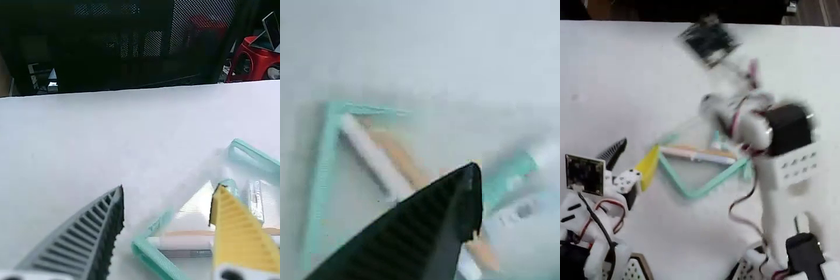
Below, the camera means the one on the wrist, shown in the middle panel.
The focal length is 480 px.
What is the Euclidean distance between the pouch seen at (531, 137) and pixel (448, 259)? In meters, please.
0.250
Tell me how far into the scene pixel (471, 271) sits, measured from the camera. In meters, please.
0.335
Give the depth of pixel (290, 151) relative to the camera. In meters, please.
0.340
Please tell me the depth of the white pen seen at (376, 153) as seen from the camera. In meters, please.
0.337
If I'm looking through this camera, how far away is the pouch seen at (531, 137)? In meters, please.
0.351
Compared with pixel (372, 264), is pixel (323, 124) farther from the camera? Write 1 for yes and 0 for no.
1
